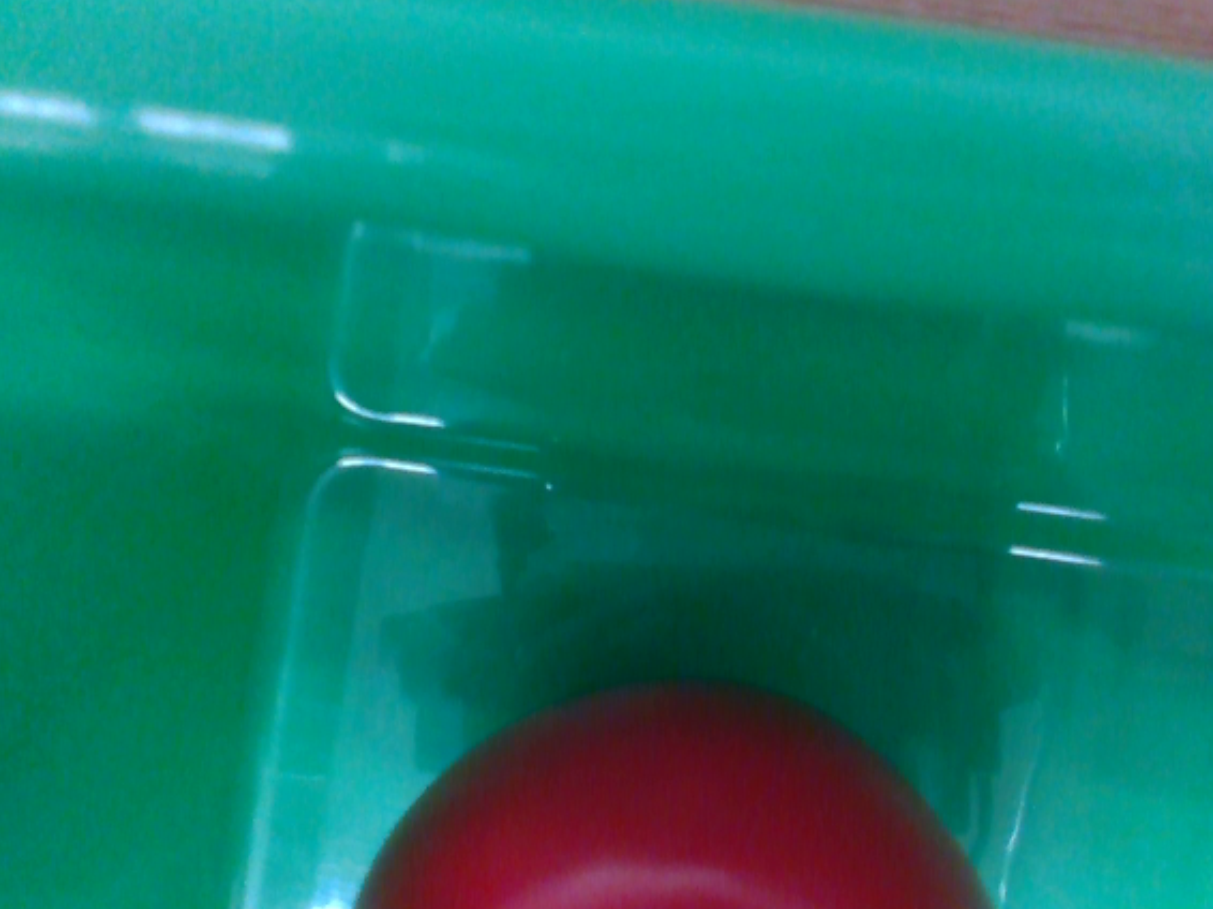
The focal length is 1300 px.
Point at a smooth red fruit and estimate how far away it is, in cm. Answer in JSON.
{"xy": [656, 845], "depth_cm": 12.7}
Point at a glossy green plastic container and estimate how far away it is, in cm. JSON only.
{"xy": [485, 350], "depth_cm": 18.2}
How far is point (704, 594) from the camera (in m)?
0.187
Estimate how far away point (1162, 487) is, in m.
0.182
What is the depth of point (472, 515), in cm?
18.7
